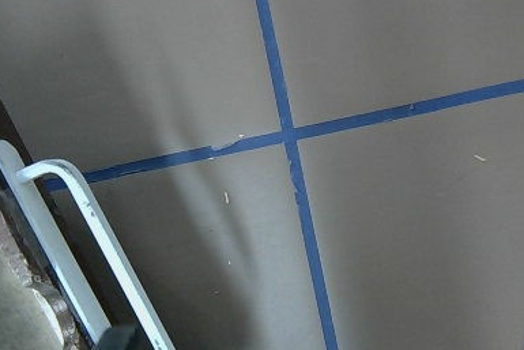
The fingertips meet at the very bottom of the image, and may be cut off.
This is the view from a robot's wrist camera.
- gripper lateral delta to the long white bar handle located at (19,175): Left: 16.8 centimetres.
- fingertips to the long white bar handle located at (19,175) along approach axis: 20.4 centimetres.
